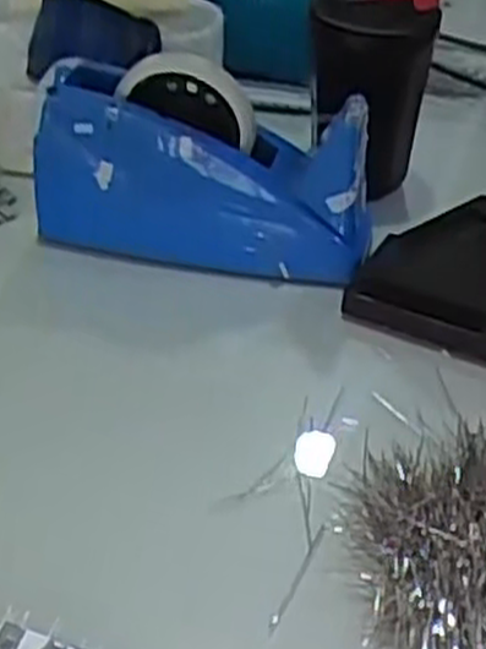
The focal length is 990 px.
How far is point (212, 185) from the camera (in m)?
0.587
